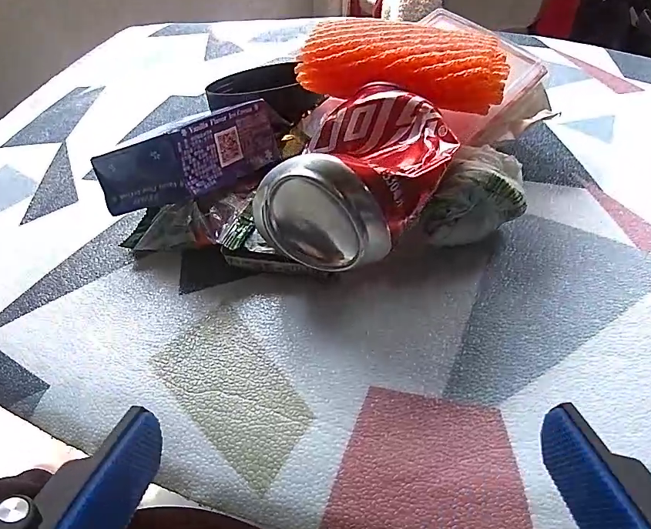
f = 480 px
Pick the farther one: the spot at (x=270, y=150) or the spot at (x=584, y=403). -> The spot at (x=270, y=150) is more distant.
What's the depth of the spot at (x=270, y=415) in this frame? No need to be exact. -> Close to 19 centimetres.
Work out how far the spot at (x=369, y=252) is from the camera's viewpoint. No need to be exact. -> I'd say 19 centimetres.
Could you estimate how far the spot at (x=488, y=206) is from the camera? No need to be exact. -> I'd estimate 23 centimetres.
Tell me if the spot at (x=562, y=299) is nearer to the camera than 40 centimetres. -> yep
Find the depth of the spot at (x=178, y=360). No need to be exact. -> Estimated at 21 centimetres.
Estimate, in the real 3D scene, the distance from the spot at (x=584, y=403) to the spot at (x=178, y=360). No need to be exact. -> My estimate is 18 centimetres.
Can you measure the spot at (x=562, y=299) to the spot at (x=369, y=252)? No need to be exact. -> Estimated: 10 centimetres.
